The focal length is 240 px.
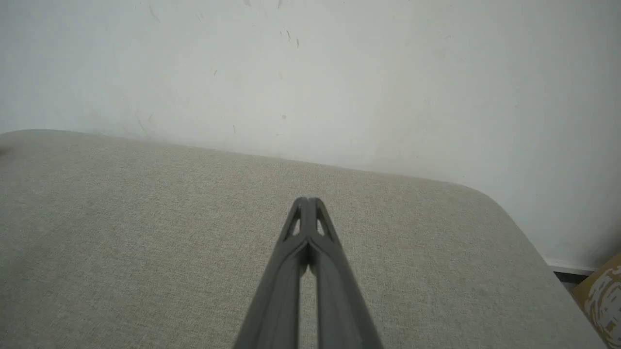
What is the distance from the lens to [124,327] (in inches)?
7.66

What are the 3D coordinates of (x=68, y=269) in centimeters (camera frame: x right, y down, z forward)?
(-24.1, 9.7, 22.9)

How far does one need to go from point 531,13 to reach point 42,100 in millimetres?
1137

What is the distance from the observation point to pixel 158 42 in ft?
1.64

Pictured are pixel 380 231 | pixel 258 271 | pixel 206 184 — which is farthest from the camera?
pixel 206 184

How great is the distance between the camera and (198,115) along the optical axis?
0.58 m

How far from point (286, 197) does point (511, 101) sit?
48.3cm

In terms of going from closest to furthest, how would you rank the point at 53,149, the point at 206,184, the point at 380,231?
the point at 380,231
the point at 206,184
the point at 53,149

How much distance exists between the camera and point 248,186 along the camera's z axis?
14.52 inches

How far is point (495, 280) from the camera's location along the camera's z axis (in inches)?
10.61

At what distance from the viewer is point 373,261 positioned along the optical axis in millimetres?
272

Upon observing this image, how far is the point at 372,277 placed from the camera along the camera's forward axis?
0.25m

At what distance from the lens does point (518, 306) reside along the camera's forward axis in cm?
24.5

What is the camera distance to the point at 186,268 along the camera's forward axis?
24.2 cm

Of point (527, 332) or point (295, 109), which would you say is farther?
point (295, 109)

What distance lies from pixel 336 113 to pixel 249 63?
0.692 ft

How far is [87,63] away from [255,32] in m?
0.43

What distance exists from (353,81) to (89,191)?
47.6 centimetres

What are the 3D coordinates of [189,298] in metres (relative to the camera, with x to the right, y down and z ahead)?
(-0.110, 0.117, 0.219)

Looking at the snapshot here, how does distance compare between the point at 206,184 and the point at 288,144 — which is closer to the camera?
the point at 206,184

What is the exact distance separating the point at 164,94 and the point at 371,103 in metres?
0.48

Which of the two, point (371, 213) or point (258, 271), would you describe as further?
point (371, 213)

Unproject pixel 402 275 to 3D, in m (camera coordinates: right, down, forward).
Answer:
(0.102, 0.112, 0.260)
